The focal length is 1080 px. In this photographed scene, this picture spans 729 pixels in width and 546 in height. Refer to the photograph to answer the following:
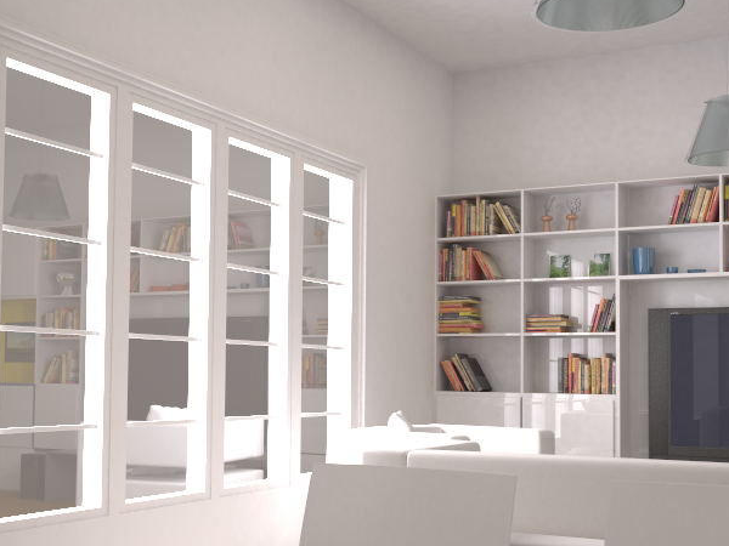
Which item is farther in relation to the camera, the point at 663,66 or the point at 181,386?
the point at 663,66

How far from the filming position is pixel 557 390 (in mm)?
7903

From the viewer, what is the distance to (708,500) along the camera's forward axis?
2.07 m

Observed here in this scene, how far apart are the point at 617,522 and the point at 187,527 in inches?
136

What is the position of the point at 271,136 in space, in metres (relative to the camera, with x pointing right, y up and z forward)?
(-0.52, 0.76, 6.02)

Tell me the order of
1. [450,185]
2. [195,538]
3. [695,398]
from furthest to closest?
[450,185]
[695,398]
[195,538]

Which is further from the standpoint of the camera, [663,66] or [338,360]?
[663,66]

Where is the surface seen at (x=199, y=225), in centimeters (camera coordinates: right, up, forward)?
(-84, 24, 547)

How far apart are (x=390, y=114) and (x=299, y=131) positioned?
4.29 feet

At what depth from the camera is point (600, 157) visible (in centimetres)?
802

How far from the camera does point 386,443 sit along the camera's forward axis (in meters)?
5.48

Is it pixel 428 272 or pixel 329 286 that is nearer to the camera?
pixel 329 286

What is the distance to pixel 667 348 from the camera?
296 inches

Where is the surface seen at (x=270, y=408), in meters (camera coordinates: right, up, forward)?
(-0.53, -0.76, 6.02)

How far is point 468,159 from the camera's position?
8.47 metres

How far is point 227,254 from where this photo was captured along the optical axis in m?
5.69

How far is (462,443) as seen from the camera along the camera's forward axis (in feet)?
14.7

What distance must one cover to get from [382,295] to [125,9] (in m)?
2.97

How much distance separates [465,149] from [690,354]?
2322 mm

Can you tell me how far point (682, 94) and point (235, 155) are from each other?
142 inches

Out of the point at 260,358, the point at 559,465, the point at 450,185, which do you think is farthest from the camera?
the point at 450,185

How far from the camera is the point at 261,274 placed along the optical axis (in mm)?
5989

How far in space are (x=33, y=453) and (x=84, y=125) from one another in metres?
1.45
